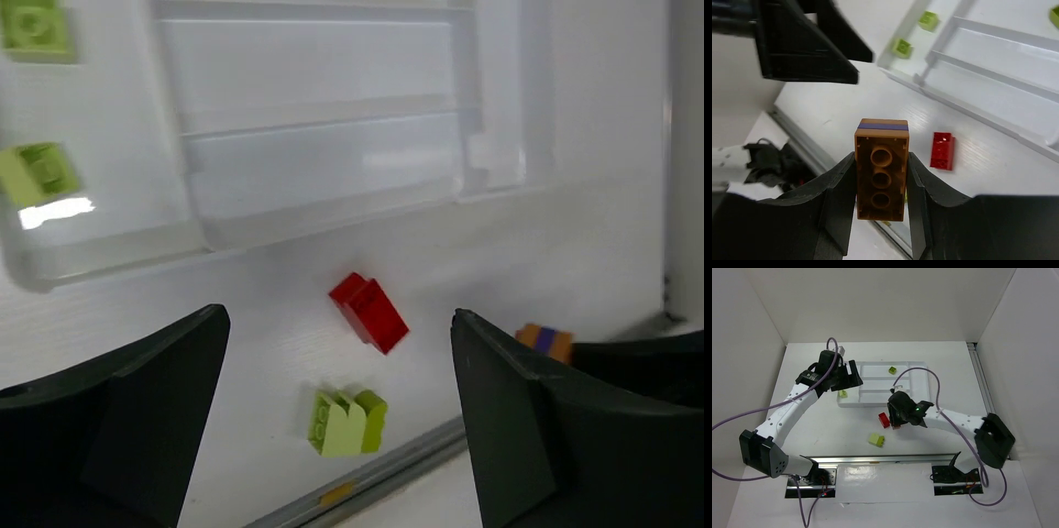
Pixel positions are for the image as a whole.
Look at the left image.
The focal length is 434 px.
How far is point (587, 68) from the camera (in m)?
0.498
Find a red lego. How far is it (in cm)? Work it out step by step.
Position in the image: (368, 313)
Opposite edges: (345, 278), (394, 346)
Span in the image = sqrt((394 - 345)**2 + (346 - 278)**2) = 84 px
Physical span ~ 7.2 cm
Distance = focal length * physical span / span in the image = 434 * 7.2 / 84 = 37.2 cm
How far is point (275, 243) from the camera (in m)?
0.348
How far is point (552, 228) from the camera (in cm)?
50.7
